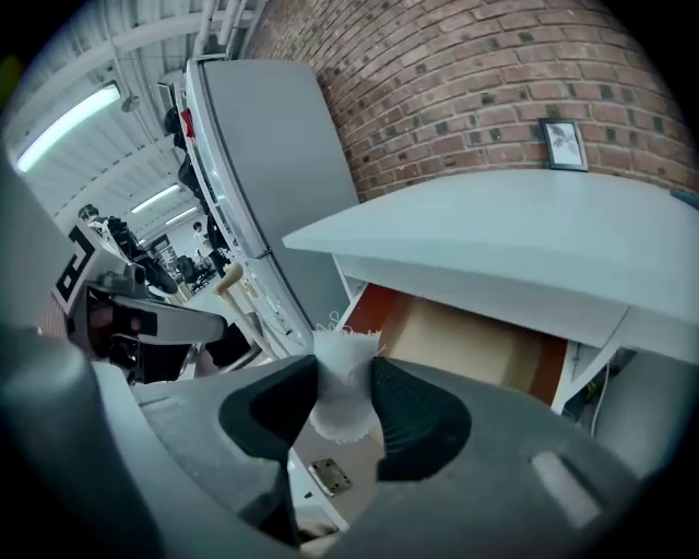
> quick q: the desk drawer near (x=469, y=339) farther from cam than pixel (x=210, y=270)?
No.
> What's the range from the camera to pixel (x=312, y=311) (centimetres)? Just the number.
70.4
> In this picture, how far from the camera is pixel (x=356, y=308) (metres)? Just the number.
0.280
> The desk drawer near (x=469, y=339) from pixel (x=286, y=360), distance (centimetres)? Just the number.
27.2
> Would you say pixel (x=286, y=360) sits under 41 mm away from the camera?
No.
